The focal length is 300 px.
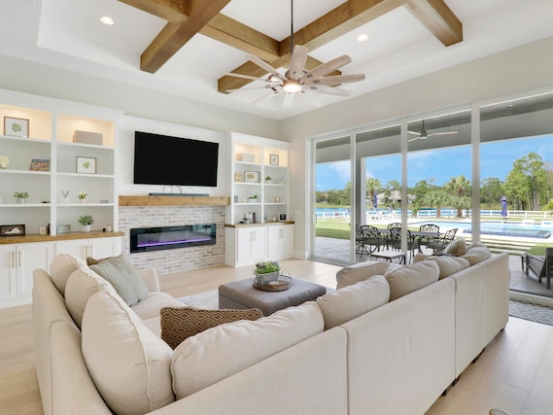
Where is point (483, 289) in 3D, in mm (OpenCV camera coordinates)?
(1727, 680, 2465)

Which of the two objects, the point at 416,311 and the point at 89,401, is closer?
the point at 89,401

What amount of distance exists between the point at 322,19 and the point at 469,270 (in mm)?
3165

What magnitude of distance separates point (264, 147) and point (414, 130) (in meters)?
3.13

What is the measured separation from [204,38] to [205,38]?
13 mm

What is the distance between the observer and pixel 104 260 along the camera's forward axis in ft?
8.57

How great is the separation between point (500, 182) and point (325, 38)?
125 inches

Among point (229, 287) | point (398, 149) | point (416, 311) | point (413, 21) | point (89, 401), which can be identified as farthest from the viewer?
point (398, 149)

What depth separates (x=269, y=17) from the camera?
11.8 ft

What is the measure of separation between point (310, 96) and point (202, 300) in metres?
4.31

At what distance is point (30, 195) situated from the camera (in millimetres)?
4287

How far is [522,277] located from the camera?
409cm

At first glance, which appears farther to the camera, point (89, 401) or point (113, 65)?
point (113, 65)

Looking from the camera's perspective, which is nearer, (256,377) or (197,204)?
(256,377)

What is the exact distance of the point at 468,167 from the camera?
4.52m

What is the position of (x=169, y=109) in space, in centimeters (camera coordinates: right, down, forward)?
(-200, -184, 561)

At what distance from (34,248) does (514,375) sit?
208 inches

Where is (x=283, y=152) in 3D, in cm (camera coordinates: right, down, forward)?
(17, -135, 725)

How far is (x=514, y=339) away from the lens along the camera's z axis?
2.85 metres

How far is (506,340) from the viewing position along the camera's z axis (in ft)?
9.29

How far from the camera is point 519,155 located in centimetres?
405

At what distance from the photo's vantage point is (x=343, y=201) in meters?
6.32

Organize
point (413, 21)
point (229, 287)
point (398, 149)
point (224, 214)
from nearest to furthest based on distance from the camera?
point (229, 287), point (413, 21), point (398, 149), point (224, 214)
